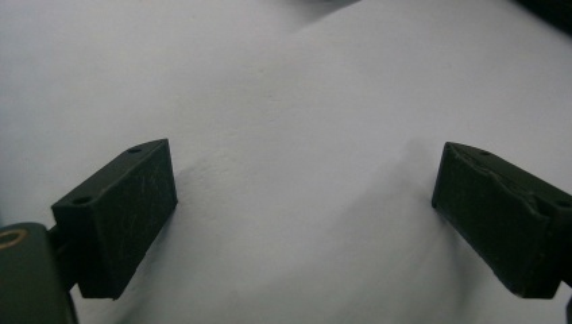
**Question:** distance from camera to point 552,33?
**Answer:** I'd estimate 14 centimetres.

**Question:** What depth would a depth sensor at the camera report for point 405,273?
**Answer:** The depth is 9 centimetres.

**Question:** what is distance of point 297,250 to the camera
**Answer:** Maybe 9 centimetres.

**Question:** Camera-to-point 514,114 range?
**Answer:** I'd estimate 12 centimetres.

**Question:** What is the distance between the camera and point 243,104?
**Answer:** It's 12 centimetres away.

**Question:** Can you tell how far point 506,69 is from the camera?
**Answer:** That's 13 centimetres.

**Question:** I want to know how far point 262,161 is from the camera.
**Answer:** Approximately 11 centimetres.

